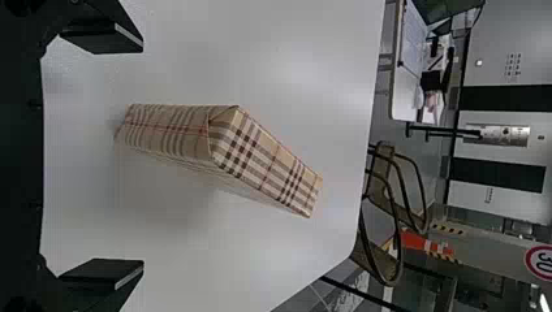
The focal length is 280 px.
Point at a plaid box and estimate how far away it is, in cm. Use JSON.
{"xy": [207, 138], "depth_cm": 13.2}
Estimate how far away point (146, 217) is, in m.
0.224
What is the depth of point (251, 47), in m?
0.282
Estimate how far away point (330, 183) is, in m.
0.467
